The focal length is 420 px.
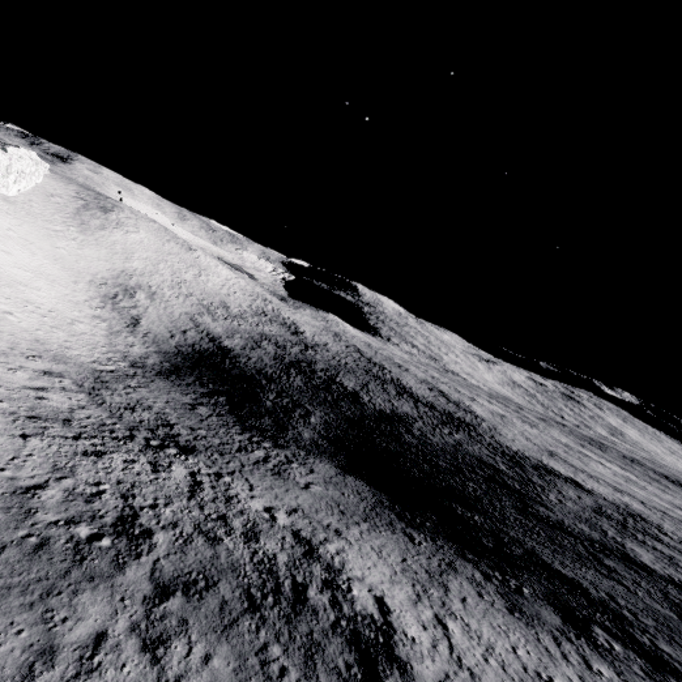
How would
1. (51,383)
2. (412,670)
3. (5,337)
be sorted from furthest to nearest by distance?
(5,337)
(51,383)
(412,670)

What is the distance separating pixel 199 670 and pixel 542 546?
103ft

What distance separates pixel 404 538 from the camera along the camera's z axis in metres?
26.9

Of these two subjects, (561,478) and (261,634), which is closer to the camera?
(261,634)

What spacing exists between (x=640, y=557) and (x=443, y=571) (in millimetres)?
26686

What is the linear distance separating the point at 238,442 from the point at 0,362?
18939 mm

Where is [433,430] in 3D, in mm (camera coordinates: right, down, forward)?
(13958, 13939, 65255)

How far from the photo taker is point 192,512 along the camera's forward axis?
18.9 metres

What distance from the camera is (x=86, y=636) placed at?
9.63m

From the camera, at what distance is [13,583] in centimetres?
1015

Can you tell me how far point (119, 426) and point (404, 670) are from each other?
22941mm

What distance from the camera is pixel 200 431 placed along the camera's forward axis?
3543 centimetres

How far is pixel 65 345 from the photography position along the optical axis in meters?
44.2

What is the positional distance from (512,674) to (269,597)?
972 cm

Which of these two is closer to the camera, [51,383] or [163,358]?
[51,383]

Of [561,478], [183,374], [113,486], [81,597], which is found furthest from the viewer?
[561,478]

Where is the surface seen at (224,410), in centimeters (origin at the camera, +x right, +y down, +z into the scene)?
(-1303, 782, 4537)

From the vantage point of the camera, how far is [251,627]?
41.4 ft

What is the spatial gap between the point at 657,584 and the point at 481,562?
17.2 metres

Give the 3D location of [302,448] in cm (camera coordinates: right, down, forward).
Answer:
(-404, 1106, 4224)

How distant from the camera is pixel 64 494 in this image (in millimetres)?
15483

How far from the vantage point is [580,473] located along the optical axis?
7567 centimetres

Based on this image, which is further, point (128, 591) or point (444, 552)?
point (444, 552)
